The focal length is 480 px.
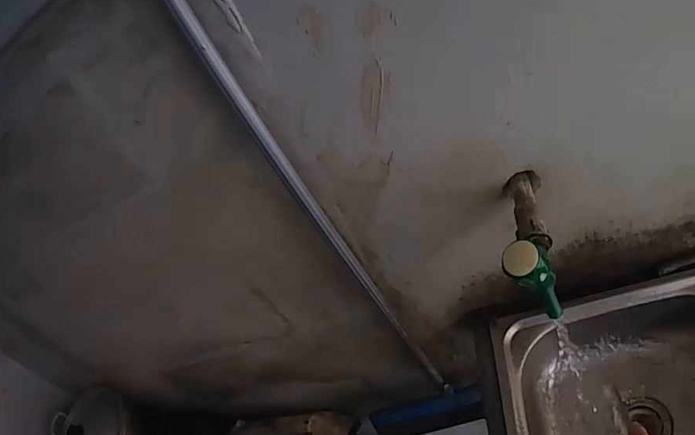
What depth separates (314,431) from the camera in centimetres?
104.7

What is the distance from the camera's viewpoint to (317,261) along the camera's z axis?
68.4 centimetres

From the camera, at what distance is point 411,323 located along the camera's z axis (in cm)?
78.7

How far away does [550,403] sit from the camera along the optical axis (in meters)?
0.70

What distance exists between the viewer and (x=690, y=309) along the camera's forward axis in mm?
672

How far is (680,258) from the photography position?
0.64 metres

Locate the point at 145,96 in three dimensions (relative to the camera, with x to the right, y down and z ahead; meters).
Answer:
(-0.229, -0.141, 0.496)

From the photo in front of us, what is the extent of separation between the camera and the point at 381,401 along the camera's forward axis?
99.4cm

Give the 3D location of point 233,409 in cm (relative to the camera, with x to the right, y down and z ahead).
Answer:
(-28.4, 43.0, 104.7)

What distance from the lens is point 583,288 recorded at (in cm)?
70.5

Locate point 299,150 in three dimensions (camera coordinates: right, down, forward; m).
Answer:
(-0.057, -0.078, 0.556)

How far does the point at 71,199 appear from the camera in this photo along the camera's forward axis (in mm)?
631
